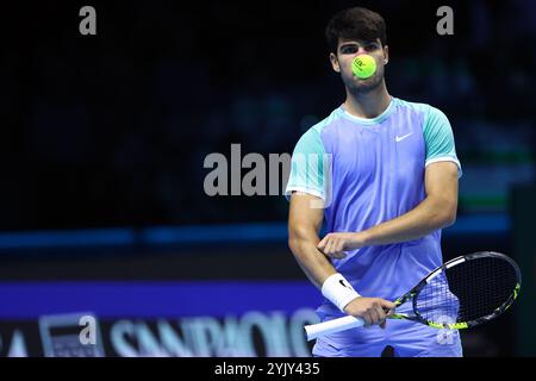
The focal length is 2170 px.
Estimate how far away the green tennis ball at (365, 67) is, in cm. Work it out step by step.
Endpoints: (351, 66), (377, 66)
Real size ≈ 8.7 cm
Apparent size = 377 - 351 = 26 px
Distance = focal length × real size / apparent size = 2170 × 8.7 / 26 = 726.1 cm
